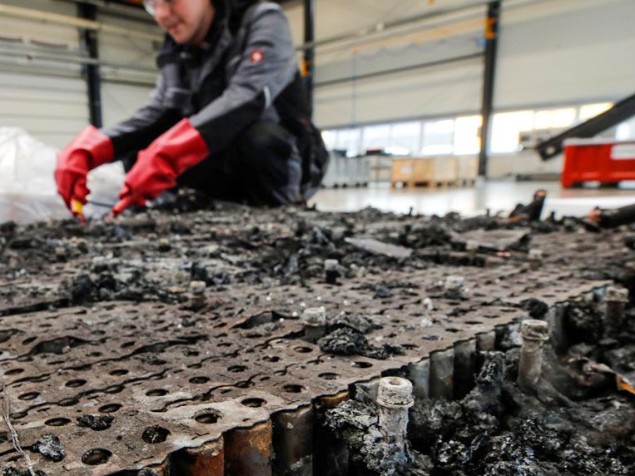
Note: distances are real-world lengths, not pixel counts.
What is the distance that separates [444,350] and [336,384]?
0.30 m

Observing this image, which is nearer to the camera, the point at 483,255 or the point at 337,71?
the point at 483,255

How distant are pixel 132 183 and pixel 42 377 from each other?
2.24 m

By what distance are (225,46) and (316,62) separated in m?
10.1

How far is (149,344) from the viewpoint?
108 centimetres

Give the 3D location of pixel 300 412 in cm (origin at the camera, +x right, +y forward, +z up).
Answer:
(-3, 80, -27)

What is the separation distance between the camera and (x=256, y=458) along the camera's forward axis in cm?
74

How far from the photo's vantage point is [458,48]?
11868 mm

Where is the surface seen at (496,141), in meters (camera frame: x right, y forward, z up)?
(3.62, 11.82, 1.97)

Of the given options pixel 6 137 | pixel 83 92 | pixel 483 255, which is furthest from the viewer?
pixel 83 92

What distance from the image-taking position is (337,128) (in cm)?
1382

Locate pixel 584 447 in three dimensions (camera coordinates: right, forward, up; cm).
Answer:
(45, 97, -37)

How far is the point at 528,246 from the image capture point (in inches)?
102

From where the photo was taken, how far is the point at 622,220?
2596 millimetres

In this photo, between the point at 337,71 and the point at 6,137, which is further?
the point at 337,71

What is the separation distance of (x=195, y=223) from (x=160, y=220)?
12.2 inches

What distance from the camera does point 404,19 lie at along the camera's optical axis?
38.0 ft

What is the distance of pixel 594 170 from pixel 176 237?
6996 millimetres

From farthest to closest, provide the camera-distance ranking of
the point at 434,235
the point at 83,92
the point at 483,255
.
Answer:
1. the point at 83,92
2. the point at 434,235
3. the point at 483,255

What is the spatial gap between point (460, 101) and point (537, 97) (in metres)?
1.49

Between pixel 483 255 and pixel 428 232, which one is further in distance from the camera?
pixel 428 232

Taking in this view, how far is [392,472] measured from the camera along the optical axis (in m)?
0.79

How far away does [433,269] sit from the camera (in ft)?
6.87
